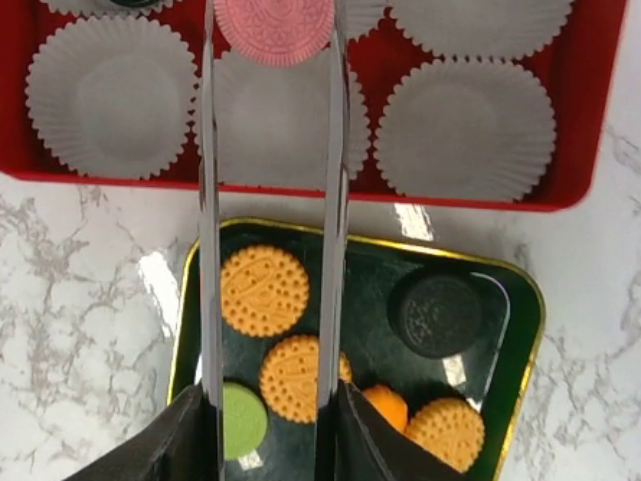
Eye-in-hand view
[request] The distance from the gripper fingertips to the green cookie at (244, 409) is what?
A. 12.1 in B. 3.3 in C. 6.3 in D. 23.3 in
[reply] C
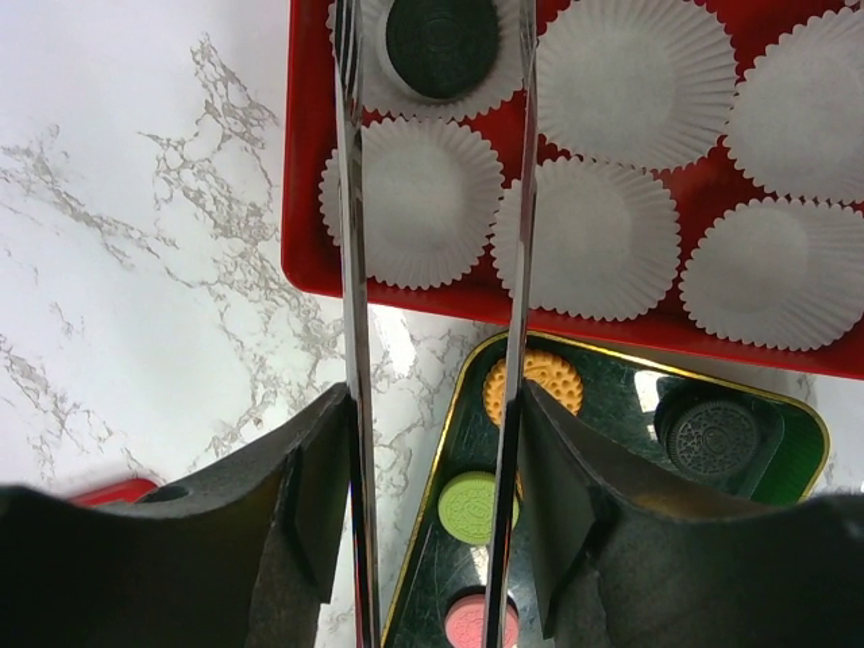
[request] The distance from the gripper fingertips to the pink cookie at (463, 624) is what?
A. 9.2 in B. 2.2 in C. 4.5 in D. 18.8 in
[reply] A
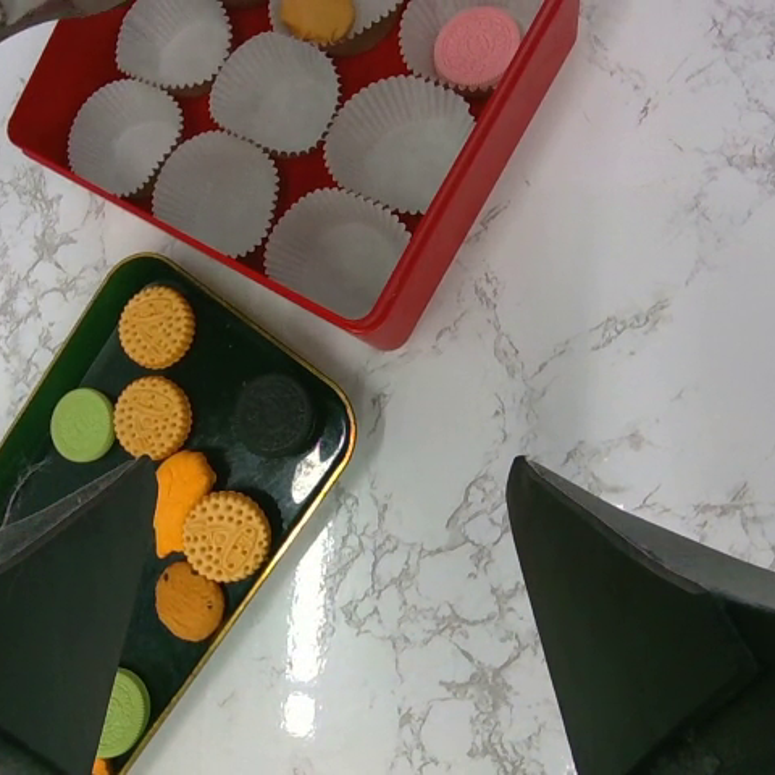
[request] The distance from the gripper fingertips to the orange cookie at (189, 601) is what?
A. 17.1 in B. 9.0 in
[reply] B
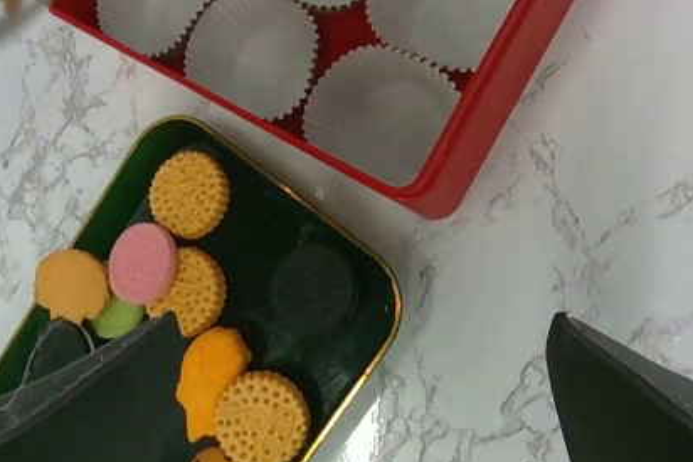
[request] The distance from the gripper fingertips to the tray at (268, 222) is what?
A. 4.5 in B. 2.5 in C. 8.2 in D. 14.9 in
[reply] C
